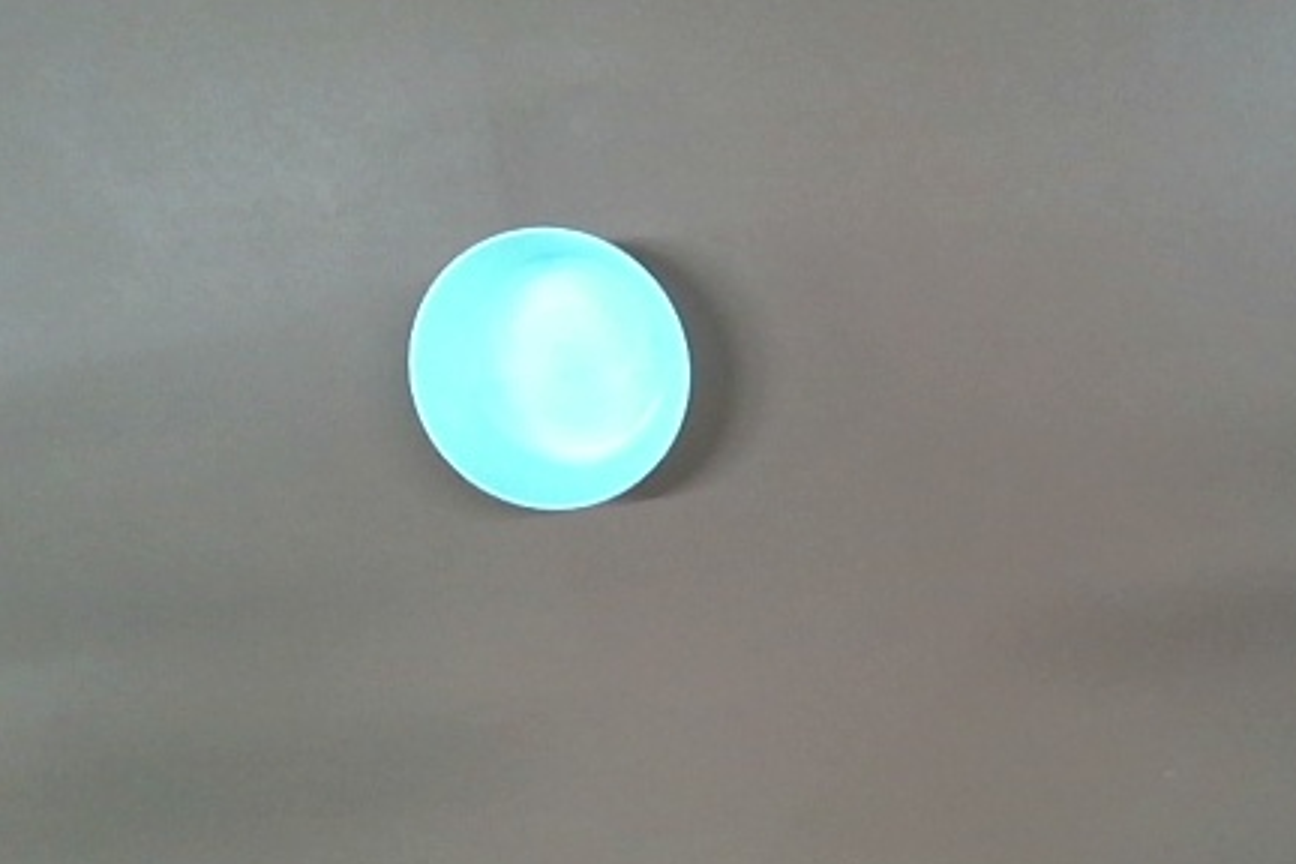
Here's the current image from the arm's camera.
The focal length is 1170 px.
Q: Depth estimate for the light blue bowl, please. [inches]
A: approx. 20.8 in
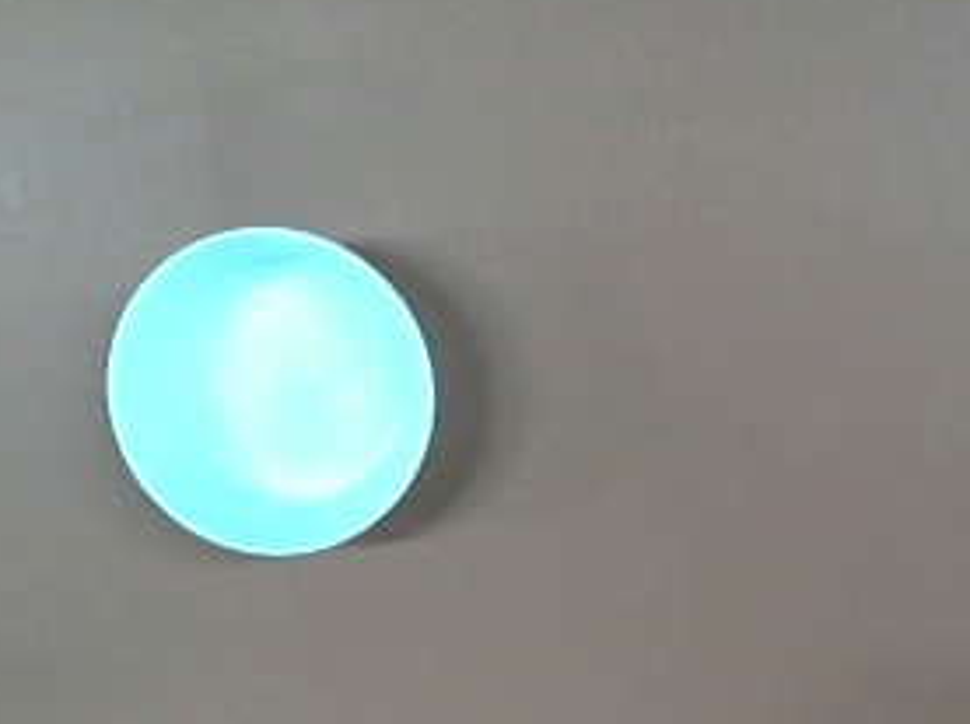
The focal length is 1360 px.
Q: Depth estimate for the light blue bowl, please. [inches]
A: approx. 20.8 in
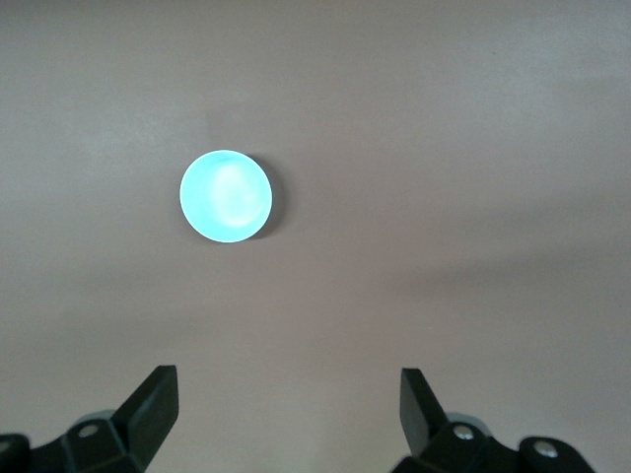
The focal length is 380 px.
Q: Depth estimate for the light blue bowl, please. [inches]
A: approx. 20.8 in
